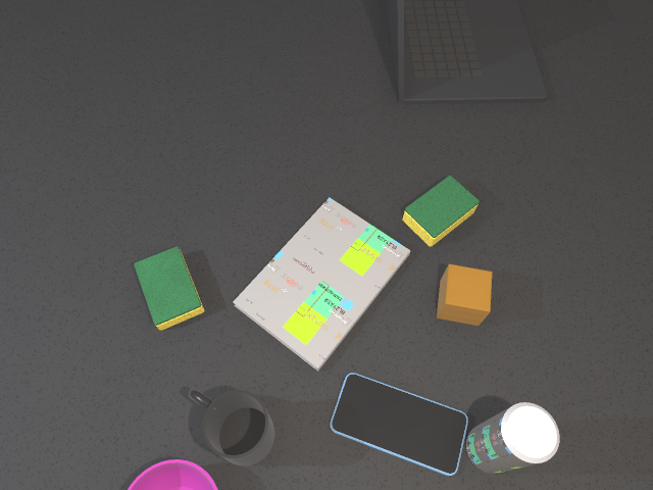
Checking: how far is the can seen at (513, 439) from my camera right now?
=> 46cm.
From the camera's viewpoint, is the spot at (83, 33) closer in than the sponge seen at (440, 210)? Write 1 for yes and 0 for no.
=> 0
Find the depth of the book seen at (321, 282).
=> I'd estimate 66cm.
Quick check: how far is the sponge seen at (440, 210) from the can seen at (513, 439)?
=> roughly 32cm
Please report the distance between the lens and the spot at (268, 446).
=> I'd say 56cm.
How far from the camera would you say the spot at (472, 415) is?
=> Depth: 60cm.
